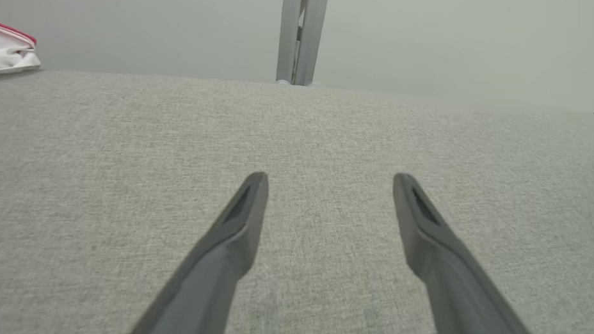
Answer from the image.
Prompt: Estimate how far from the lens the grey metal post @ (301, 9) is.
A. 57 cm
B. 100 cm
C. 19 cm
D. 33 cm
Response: A

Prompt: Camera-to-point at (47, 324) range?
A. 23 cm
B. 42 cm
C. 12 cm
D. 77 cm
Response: C

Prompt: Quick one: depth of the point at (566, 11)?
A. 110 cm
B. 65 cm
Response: B

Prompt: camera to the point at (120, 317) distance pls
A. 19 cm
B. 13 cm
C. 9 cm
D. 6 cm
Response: B

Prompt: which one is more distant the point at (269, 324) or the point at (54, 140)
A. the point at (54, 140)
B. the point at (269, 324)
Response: A

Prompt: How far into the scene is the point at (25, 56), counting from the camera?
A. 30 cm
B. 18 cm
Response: A

